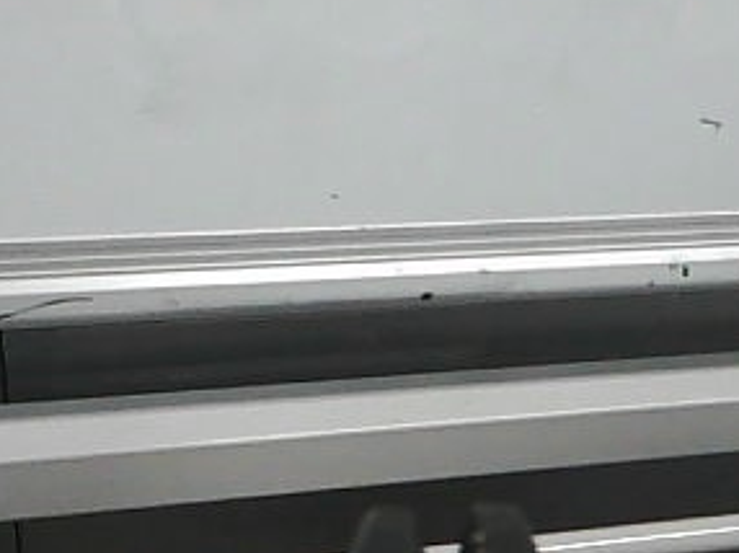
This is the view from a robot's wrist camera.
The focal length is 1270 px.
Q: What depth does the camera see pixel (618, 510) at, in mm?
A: Approximately 358 mm
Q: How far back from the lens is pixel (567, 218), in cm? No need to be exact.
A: Approximately 29 cm
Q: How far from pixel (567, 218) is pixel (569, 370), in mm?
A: Approximately 53 mm
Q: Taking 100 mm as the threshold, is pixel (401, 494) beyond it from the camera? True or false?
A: True
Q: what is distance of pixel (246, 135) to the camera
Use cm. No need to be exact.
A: Approximately 26 cm
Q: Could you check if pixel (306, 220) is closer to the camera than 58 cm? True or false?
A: True
